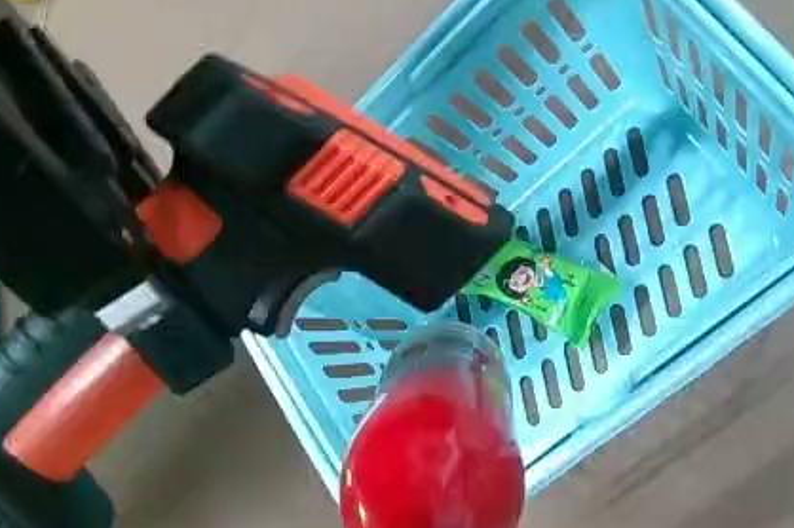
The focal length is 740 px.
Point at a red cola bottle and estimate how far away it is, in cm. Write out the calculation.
Position in the image: (434, 471)
Opposite edges: (344, 524), (515, 525)
Span in pixels = sqrt((515 - 344)**2 + (525 - 524)**2) = 171 px
Physical span ~ 4.2 cm
Depth = focal length * physical span / span in pixels = 740 * 4.2 / 171 = 18.2 cm
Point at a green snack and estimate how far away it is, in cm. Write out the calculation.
Position in the image: (557, 291)
Opposite edges: (530, 314), (556, 257)
Span in pixels = sqrt((556 - 530)**2 + (314 - 257)**2) = 63 px
Physical span ~ 4.4 cm
Depth = focal length * physical span / span in pixels = 740 * 4.4 / 63 = 51.7 cm
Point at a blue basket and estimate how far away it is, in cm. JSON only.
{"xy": [658, 147], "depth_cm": 52.1}
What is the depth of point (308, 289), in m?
0.224
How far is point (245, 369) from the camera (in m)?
0.685
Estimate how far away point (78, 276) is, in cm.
20.1
